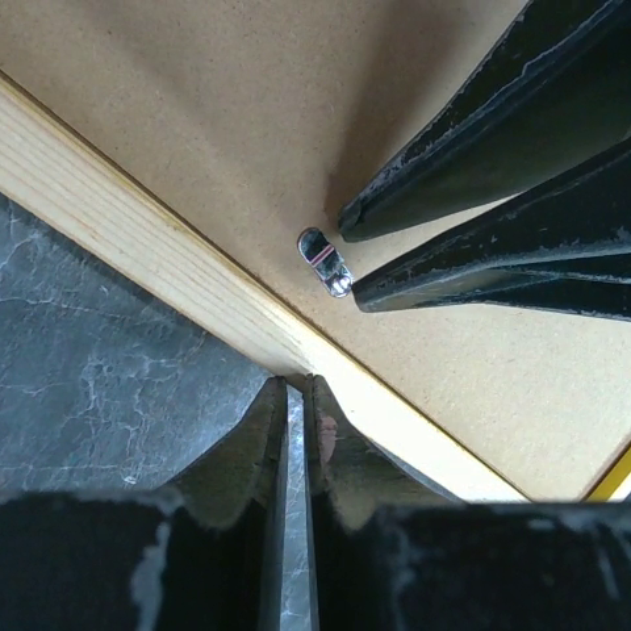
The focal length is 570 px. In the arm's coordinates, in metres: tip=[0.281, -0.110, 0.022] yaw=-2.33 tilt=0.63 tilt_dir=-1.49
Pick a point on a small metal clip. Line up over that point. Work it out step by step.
Small metal clip: at (321, 255)
Spot straight below the gripper: (266, 359)
Error right in the picture ≈ 0.011 m
Error up in the picture ≈ 0.034 m
Picture right, in the arm's axes = (cos(yaw), sin(yaw)) = (cos(-2.33), sin(-2.33)) = (-0.688, -0.725)
Picture up, in the arm's axes = (-sin(yaw), cos(yaw)) = (0.725, -0.688)
Move = error right × picture right + error up × picture up = 0.011 × (-0.688, -0.725) + 0.034 × (0.725, -0.688) = (0.017, -0.031) m
New position = tip + move = (0.281, -0.110) + (0.017, -0.031) = (0.298, -0.141) m
Length of the move = √(0.017² + (-0.031)²) = 0.035 m
Lined up before the move (within 0.02 m)? 0.035 ≥ 0.02, so no
